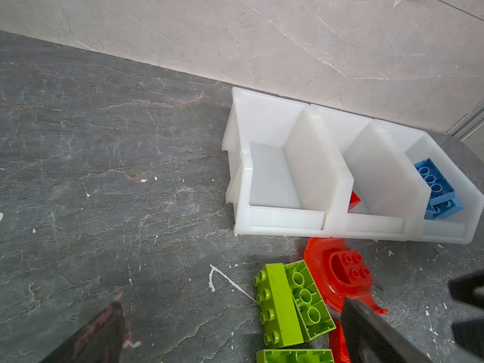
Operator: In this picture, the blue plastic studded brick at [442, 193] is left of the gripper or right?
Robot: right
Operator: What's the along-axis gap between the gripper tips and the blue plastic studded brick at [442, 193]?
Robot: 23.4 cm
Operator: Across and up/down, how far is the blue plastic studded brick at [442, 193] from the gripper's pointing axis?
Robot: right: 31.3 cm, down: 6.5 cm
